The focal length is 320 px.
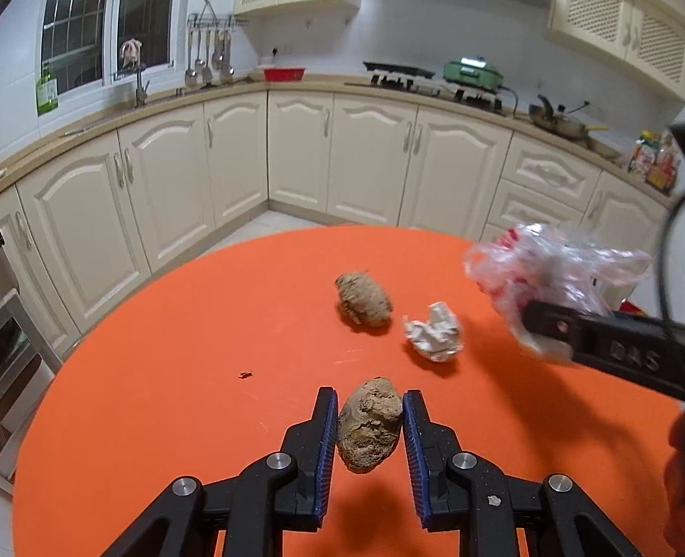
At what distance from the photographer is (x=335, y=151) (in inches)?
55.35

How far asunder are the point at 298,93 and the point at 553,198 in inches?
46.06

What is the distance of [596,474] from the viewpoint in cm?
16.2

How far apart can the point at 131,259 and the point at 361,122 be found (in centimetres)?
114.7

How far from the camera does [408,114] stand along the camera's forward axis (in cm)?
117.4

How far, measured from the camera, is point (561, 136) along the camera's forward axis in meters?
1.058

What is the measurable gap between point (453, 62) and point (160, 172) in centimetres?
129.8

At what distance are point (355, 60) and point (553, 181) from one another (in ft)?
4.257

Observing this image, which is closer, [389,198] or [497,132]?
[497,132]

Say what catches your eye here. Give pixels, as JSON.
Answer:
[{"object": "orange table", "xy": [159, 422]}]

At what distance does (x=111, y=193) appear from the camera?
1.044 meters

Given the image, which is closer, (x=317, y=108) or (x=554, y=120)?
(x=554, y=120)

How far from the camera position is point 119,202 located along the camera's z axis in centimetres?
109.4

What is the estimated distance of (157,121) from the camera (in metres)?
1.103

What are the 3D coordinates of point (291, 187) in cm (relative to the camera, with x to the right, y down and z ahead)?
(-26.4, -46.5, 161.8)

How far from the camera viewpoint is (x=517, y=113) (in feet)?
3.838

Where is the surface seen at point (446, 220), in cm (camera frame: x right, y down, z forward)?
(43.4, -25.3, 133.3)

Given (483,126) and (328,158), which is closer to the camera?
(483,126)
